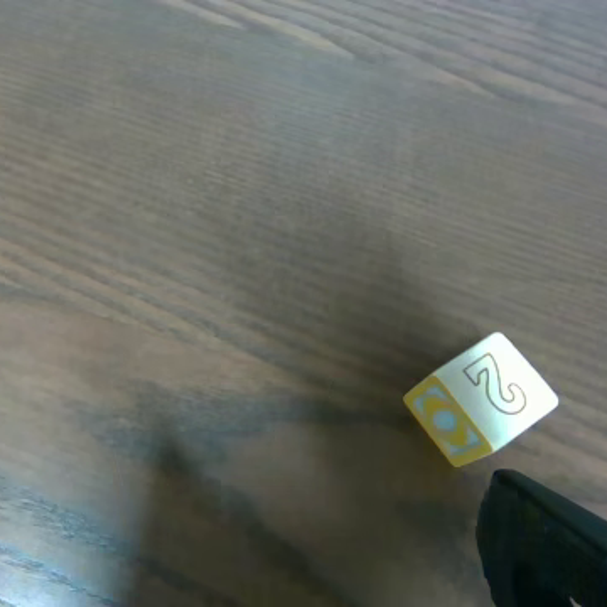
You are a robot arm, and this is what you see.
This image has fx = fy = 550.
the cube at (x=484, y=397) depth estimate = 6.7 inches.
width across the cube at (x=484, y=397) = 1.1 inches.
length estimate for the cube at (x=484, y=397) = 1.6 inches.
